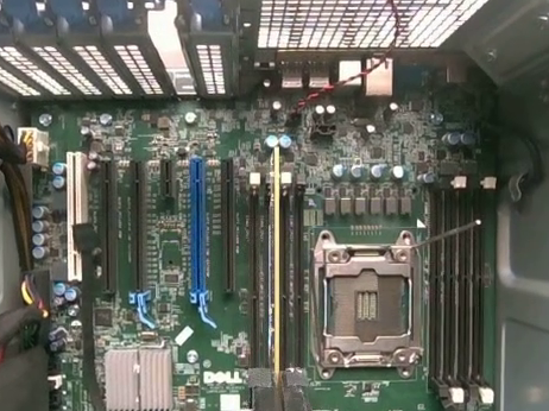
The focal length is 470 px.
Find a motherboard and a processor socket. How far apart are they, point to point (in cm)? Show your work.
Motherboard: pixel (371, 189), depth ≈ 32.3 cm
Processor socket: pixel (366, 284), depth ≈ 32.2 cm
Offset in the image plane ≈ 6.6 cm
Depth offset = 32.3 - 32.2 = 0.1 cm
Distance = √(offset in the image plane² + depth offset²) = √(6.6² + 0.1²) = 6.6 cm
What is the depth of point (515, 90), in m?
0.30
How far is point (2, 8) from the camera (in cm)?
20.7
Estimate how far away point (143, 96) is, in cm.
31.7
